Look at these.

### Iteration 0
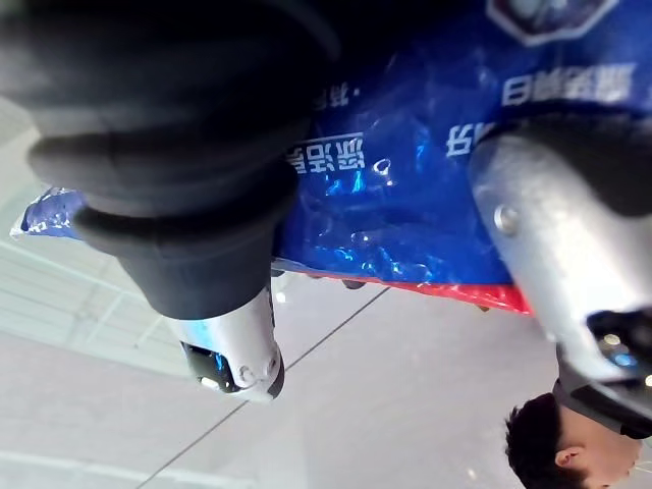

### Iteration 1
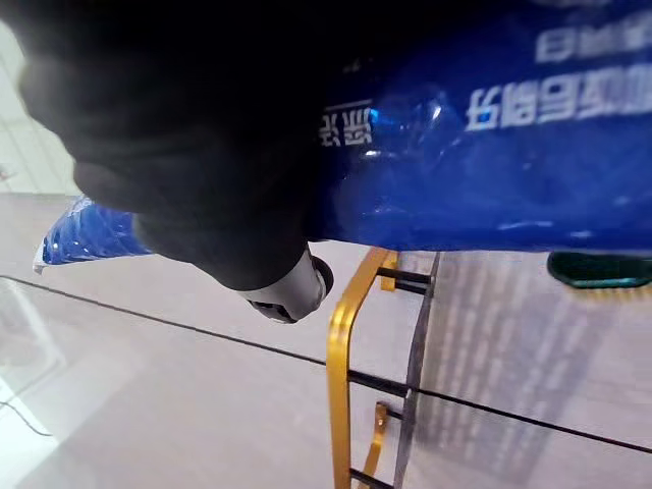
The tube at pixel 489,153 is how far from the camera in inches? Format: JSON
{"answer_in": 2.1}
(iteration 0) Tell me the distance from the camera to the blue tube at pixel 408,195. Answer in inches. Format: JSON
{"answer_in": 2.5}
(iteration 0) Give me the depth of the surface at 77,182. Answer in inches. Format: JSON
{"answer_in": 2.3}
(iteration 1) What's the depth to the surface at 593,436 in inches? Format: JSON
{"answer_in": 10.6}
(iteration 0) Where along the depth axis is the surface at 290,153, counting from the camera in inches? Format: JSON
{"answer_in": 2.7}
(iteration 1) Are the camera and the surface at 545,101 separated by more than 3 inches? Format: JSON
{"answer": false}
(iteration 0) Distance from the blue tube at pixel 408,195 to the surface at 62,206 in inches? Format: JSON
{"answer_in": 6.7}
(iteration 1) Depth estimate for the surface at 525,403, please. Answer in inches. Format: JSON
{"answer_in": 11.2}
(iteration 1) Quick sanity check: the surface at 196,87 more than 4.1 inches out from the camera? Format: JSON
{"answer": false}
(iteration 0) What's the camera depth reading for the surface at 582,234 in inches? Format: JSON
{"answer_in": 1.6}
